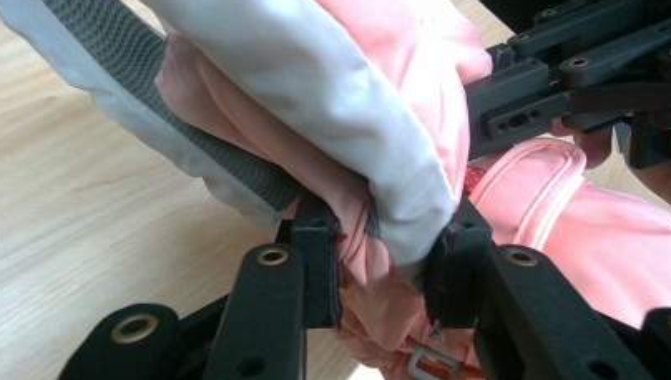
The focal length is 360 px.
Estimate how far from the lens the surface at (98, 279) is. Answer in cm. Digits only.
18.2
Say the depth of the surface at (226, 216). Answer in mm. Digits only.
214
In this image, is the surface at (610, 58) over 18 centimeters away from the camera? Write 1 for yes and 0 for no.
0
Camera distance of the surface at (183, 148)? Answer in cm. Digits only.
9.3
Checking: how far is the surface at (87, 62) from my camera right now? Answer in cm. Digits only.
8.2
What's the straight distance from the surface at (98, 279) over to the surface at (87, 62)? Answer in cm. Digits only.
13.9
